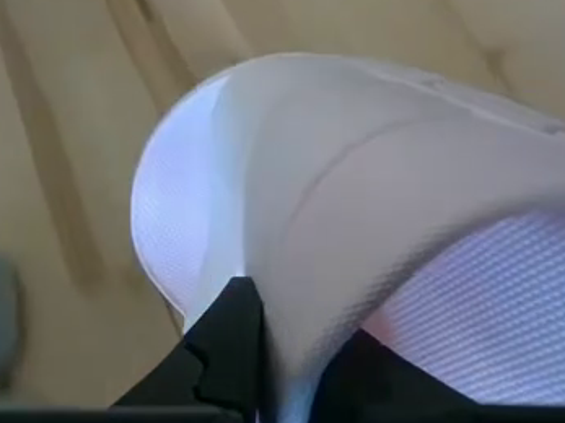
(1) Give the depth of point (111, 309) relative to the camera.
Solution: about 24.0 cm
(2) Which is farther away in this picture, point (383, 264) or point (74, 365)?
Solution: point (74, 365)
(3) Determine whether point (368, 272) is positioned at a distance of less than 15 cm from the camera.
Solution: yep
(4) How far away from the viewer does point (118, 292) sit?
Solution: about 24.2 cm
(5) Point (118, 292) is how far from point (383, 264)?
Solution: about 18.9 cm
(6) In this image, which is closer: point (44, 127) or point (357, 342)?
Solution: point (357, 342)
